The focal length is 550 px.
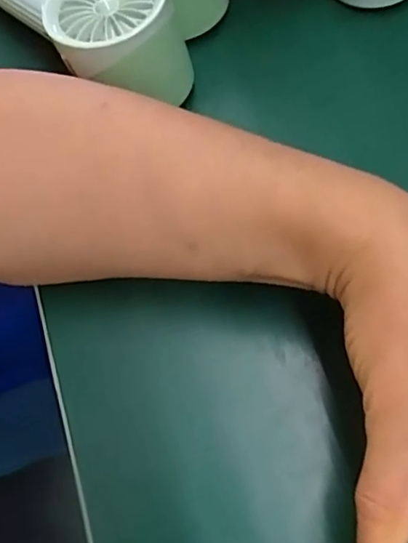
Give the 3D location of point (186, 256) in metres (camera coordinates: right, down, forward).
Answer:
(-0.007, -0.007, 0.231)

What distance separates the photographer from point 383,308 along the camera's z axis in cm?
18.8

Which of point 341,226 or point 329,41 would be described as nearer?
point 341,226

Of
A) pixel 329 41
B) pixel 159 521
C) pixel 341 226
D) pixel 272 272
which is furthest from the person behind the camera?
pixel 329 41

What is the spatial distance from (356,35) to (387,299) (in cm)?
27.6

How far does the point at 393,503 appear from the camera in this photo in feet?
0.590

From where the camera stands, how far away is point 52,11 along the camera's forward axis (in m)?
0.280

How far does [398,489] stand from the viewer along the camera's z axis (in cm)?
17.9

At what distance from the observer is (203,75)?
0.363 metres

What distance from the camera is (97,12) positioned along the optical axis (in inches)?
10.83

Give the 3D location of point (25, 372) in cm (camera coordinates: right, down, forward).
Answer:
(-26.5, 14.9, 88.1)

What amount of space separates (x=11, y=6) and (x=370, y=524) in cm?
32.8

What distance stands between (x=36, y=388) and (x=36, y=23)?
76.9 cm

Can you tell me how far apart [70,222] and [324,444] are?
14.6 centimetres

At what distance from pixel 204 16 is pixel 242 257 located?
6.97 inches

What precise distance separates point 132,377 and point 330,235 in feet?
0.409

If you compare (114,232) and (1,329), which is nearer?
(114,232)

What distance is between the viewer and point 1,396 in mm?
978

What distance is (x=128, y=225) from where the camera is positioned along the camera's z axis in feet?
0.750

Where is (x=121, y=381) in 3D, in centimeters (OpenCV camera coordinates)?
(-3.8, 5.1, 27.1)

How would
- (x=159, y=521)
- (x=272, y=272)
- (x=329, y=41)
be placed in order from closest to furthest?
(x=272, y=272)
(x=159, y=521)
(x=329, y=41)

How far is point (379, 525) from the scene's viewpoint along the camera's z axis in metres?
0.183
